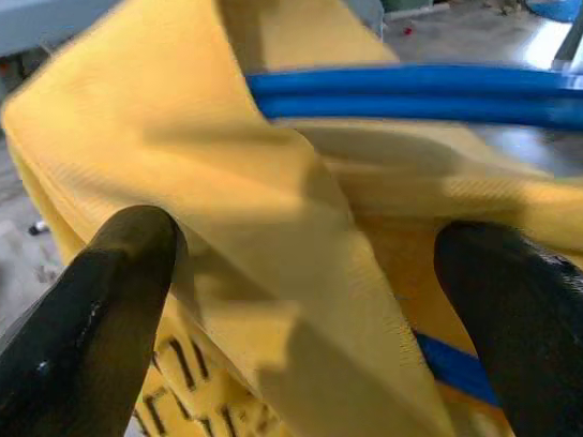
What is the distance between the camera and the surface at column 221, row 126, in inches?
3.5 inches
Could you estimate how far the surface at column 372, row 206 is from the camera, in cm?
9.4 centimeters
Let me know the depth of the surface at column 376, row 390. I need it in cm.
9.5 centimeters
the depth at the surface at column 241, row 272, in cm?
9.5 centimeters
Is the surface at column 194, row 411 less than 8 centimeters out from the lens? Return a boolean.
false
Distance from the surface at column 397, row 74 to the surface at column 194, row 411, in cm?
12.4 centimeters
